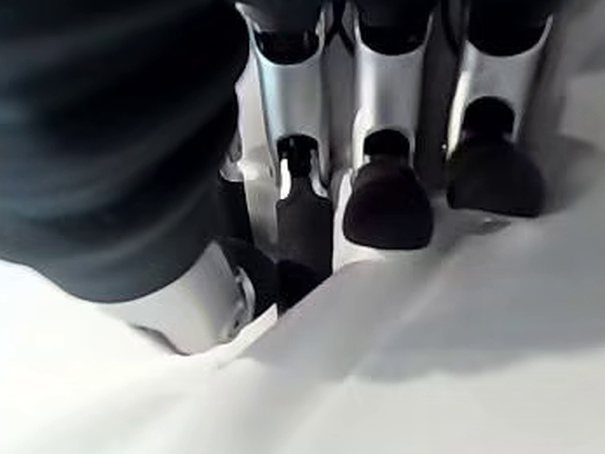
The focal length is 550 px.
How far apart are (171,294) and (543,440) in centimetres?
6.9

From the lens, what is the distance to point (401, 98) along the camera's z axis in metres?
0.10

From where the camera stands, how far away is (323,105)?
103mm

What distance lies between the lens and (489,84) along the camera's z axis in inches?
3.73

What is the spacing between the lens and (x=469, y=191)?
9.8cm

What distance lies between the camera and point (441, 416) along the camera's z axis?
10.0cm

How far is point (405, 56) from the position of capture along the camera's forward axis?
0.297ft

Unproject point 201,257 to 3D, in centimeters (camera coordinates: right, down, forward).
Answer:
(-1.6, 0.5, 9.0)

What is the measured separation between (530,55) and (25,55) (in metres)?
0.07

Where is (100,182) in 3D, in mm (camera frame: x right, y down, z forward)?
(-23, -5, 64)

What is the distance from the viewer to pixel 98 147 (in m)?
0.06

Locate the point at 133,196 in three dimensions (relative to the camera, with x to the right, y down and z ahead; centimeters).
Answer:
(-2.1, -0.4, 6.8)

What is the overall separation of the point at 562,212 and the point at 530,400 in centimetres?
3.9

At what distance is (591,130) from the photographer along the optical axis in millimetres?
118

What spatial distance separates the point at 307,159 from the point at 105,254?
5.1 centimetres

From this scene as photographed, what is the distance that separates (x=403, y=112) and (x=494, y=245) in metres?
0.04

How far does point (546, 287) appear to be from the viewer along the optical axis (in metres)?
0.11
